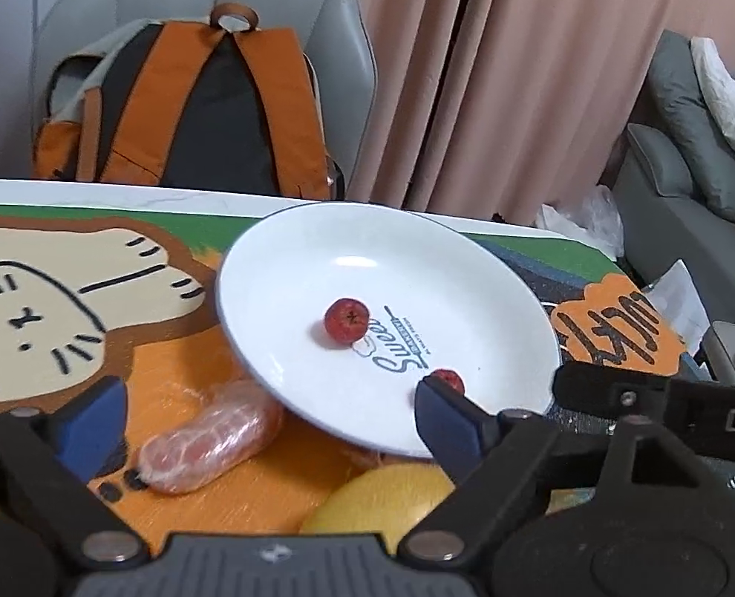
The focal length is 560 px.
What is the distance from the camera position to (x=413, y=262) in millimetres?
387

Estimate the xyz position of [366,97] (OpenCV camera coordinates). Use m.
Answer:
(0.004, -0.264, 0.699)

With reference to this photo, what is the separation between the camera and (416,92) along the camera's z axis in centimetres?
152.1

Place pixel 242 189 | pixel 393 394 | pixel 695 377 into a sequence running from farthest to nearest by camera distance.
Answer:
pixel 242 189
pixel 695 377
pixel 393 394

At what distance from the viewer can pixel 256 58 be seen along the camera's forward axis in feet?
2.058

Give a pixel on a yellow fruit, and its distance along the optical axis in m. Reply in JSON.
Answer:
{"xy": [384, 501], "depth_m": 0.198}

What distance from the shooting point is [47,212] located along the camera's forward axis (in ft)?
1.145

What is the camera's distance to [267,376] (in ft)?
0.822

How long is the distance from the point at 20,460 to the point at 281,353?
226 mm

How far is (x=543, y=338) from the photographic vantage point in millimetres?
335

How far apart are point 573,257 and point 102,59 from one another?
0.601m

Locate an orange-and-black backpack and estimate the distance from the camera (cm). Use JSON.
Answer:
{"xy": [198, 108], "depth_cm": 59.4}

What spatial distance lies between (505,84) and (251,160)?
4.018ft

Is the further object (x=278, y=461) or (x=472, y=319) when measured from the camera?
(x=472, y=319)

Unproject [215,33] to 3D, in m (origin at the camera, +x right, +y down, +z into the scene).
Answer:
(-0.186, -0.338, 0.628)

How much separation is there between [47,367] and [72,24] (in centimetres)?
56.2

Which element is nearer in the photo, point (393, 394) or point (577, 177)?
point (393, 394)

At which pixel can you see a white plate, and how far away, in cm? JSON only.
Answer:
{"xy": [339, 249], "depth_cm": 37.3}

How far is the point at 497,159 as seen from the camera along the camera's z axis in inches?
69.97

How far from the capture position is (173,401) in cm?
27.0
